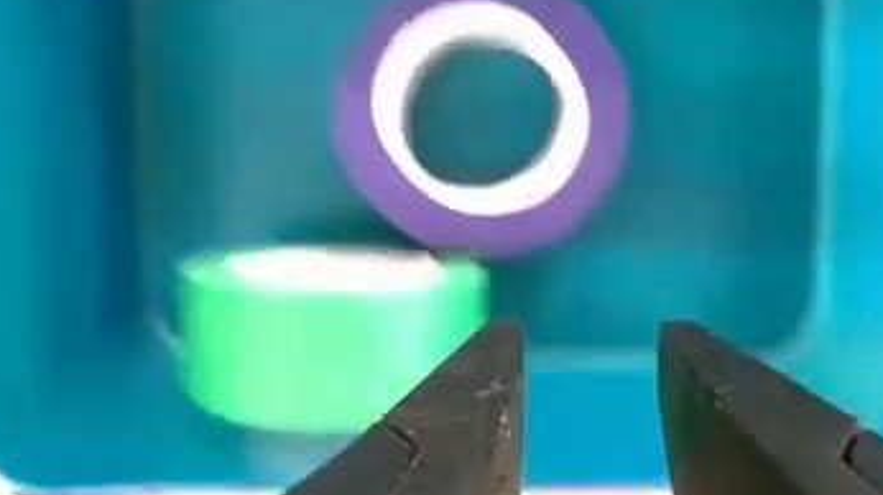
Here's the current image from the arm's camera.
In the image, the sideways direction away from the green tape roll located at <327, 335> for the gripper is right.
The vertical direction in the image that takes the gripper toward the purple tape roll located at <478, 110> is up.
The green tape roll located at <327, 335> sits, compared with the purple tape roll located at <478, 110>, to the left in the photo.
